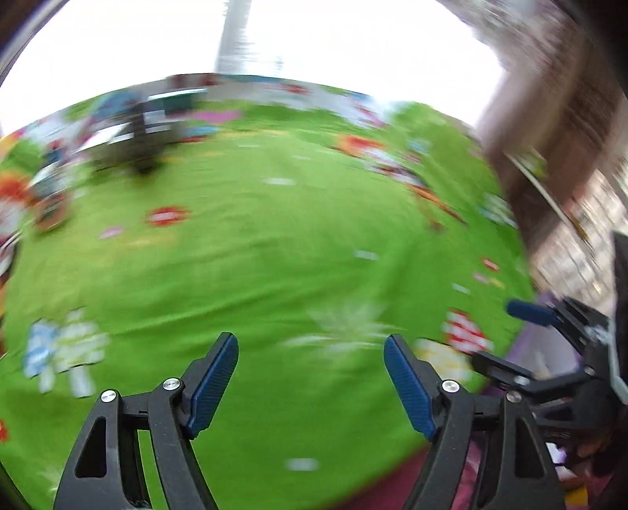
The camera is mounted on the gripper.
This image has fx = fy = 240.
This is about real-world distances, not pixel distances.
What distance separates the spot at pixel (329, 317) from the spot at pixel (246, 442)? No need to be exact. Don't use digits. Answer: One hundred millimetres.
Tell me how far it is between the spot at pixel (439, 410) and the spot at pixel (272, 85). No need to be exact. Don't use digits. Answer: Five hundred fifty-six millimetres.
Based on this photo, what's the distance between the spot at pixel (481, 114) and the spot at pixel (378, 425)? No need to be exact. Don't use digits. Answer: One thousand forty-five millimetres.
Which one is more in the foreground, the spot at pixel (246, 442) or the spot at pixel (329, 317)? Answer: The spot at pixel (246, 442).
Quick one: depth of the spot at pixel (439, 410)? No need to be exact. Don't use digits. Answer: Sixty-one millimetres.
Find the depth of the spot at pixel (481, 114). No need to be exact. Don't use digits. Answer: Six hundred fourteen millimetres.
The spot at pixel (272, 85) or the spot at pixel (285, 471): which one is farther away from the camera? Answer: The spot at pixel (272, 85).
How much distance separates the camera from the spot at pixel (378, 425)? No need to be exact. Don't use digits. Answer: One hundred twenty-six millimetres.
